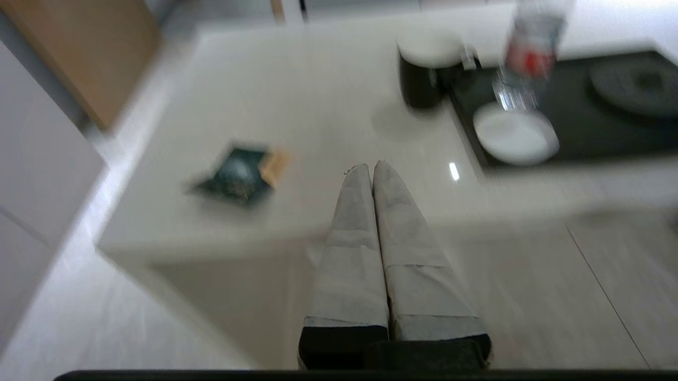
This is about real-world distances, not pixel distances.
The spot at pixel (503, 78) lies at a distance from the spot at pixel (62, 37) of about 2.13 meters.
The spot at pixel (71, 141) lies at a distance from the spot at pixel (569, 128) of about 1.95 meters.
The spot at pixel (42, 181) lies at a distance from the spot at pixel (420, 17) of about 1.63 meters.
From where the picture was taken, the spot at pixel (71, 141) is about 1.61 meters away.
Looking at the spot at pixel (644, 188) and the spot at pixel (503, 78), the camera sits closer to the spot at pixel (644, 188).
